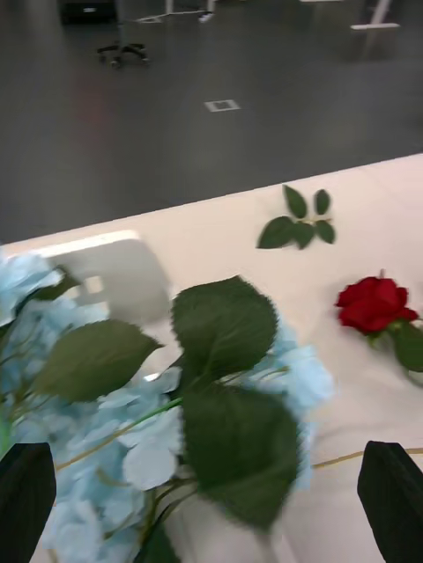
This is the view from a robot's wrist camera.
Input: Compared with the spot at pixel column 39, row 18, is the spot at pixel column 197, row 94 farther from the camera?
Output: no
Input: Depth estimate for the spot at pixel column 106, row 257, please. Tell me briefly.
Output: 34 centimetres.
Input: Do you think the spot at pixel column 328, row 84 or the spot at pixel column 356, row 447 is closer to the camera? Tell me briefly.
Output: Looks like the spot at pixel column 356, row 447.
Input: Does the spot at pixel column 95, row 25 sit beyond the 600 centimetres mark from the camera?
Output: no
